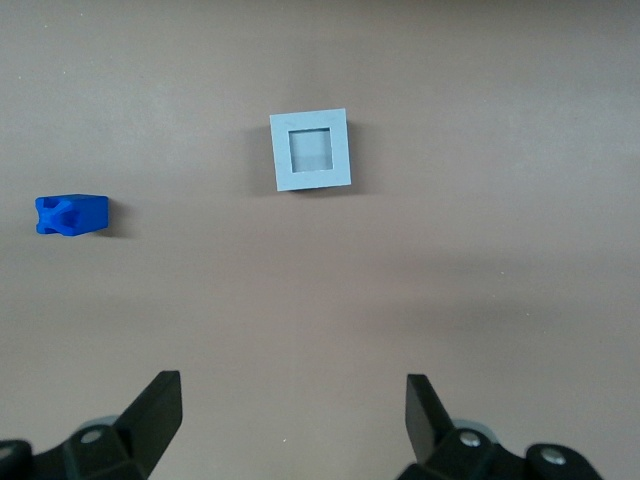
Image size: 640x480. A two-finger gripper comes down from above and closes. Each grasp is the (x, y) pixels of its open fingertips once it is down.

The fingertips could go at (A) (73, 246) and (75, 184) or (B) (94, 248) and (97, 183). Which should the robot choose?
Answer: A

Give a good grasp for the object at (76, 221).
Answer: [[56, 184], [72, 244]]

